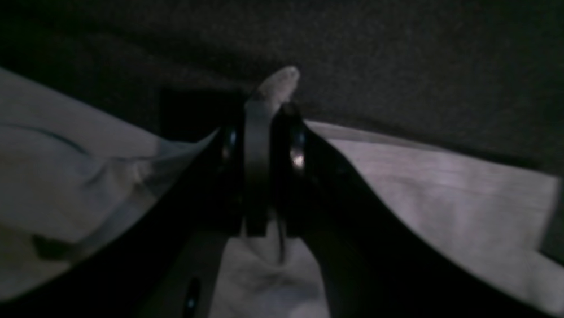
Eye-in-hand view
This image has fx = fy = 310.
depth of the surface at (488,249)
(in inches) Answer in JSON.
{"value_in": 6.4}
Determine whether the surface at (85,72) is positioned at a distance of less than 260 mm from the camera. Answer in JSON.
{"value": true}
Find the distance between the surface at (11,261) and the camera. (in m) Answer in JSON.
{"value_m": 0.136}
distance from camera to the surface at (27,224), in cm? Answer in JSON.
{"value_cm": 13.1}
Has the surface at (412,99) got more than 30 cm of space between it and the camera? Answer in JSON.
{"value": false}
